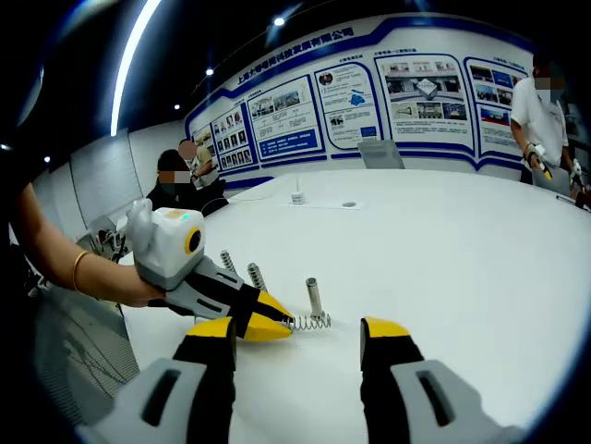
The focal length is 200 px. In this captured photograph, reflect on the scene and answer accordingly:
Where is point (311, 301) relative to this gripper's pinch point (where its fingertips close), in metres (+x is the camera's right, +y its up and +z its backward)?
(0.010, -0.017, -0.076)

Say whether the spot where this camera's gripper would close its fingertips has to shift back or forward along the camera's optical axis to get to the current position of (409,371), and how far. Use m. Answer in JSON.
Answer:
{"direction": "back", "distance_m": 0.081}

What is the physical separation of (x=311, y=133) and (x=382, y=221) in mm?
2228

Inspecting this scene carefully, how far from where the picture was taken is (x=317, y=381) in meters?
0.140

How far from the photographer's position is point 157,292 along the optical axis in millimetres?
154

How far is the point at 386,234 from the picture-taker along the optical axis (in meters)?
0.356

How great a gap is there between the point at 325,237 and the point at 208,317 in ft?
0.948

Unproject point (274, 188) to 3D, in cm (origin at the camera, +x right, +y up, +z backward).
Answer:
(-12.0, 20.2, -95.2)

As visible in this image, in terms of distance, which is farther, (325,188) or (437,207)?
(325,188)

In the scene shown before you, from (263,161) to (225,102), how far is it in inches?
55.38

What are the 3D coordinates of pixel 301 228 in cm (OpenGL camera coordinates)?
(0.6, 0.2, -46.0)

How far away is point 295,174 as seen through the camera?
4.102 ft

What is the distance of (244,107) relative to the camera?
263.3 cm

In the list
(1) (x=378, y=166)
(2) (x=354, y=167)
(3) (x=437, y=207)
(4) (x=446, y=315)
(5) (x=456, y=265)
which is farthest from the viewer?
(2) (x=354, y=167)

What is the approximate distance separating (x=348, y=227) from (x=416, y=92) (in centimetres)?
198.5

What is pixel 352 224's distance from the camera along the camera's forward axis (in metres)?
0.426

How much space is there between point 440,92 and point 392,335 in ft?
7.407

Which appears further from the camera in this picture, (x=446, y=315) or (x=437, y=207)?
(x=437, y=207)

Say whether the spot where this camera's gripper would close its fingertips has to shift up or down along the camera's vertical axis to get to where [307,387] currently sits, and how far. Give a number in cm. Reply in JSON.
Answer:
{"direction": "down", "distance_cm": 8.4}

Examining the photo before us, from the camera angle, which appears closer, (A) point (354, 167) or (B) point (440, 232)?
(B) point (440, 232)

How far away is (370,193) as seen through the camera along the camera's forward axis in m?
0.599

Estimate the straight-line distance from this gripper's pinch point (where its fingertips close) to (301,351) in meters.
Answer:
0.084

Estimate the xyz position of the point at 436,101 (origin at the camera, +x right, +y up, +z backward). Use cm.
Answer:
(138.1, 128.0, -126.3)

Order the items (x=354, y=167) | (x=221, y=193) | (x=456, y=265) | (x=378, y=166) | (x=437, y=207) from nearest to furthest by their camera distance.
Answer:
(x=456, y=265), (x=437, y=207), (x=221, y=193), (x=378, y=166), (x=354, y=167)

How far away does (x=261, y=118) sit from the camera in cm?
257.2

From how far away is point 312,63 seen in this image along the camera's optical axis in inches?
68.90

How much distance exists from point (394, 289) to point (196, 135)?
481.7 cm
